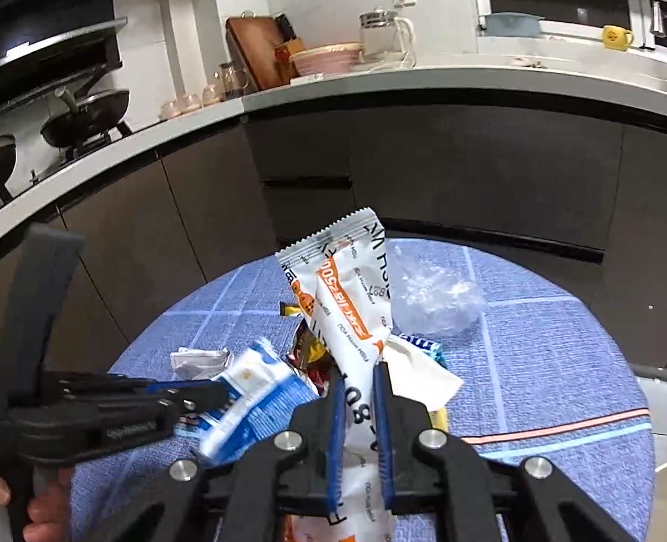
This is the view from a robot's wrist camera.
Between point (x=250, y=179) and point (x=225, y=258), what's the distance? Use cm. 26.9 centimeters
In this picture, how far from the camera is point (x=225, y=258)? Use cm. 103.7 centimeters
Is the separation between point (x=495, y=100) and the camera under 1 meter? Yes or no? yes
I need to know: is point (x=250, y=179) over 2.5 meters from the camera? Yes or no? no
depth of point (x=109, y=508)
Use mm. 192 millimeters
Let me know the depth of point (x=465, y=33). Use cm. 96.3 centimeters
